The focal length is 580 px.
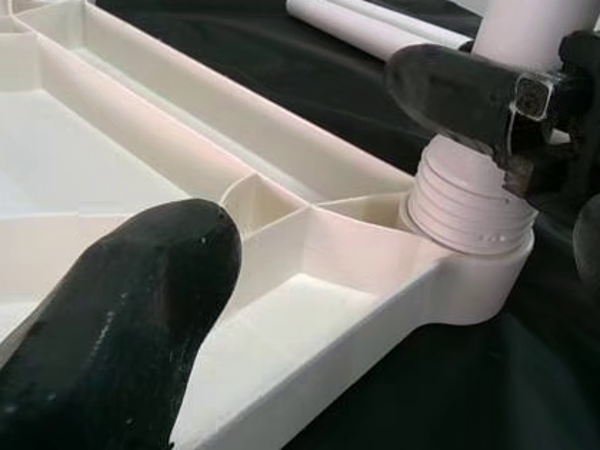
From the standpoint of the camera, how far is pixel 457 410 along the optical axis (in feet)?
0.65

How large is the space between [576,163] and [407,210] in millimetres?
86

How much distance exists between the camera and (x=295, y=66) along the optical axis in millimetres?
485

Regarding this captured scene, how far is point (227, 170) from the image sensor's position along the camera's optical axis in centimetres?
25.1

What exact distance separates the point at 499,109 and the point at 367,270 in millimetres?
92

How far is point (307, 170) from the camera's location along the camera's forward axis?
0.28 meters

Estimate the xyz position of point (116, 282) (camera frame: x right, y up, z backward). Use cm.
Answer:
(-2.1, -0.7, -7.2)

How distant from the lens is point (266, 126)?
0.961ft

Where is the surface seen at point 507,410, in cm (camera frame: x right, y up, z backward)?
(7.1, -6.4, -19.7)

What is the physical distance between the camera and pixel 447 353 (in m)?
0.22

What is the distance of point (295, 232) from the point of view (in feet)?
0.74

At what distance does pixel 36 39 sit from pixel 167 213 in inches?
11.20

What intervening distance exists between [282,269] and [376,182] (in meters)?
0.06

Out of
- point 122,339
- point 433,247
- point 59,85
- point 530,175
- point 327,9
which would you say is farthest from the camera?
point 327,9

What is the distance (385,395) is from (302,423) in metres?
0.03

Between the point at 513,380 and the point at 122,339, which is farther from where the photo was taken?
the point at 513,380

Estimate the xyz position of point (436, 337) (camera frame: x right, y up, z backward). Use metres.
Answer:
(0.053, -0.043, -0.222)

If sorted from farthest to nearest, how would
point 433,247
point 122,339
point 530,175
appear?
point 433,247, point 530,175, point 122,339

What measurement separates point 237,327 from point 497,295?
0.10m

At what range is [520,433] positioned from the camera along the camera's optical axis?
0.19 m

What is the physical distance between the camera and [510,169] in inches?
6.26

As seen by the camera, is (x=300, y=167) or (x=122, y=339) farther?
(x=300, y=167)

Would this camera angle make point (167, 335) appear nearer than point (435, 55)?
Yes
